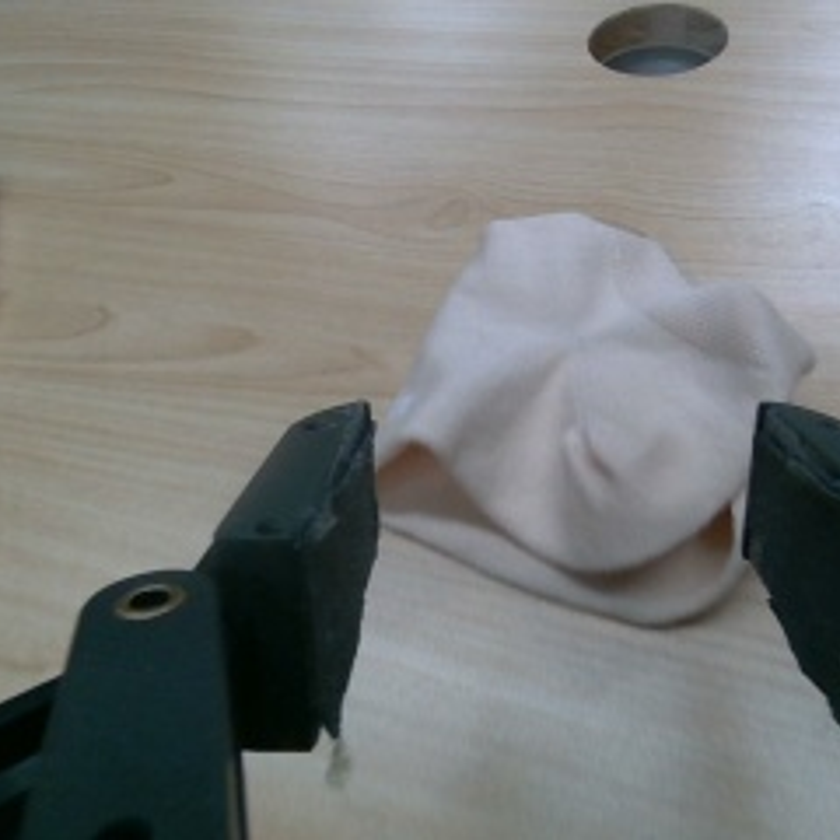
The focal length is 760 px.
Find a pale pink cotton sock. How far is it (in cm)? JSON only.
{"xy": [561, 442], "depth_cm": 14.9}
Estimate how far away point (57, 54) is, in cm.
33.0
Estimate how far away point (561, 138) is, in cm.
24.6
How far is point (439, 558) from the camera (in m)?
0.164
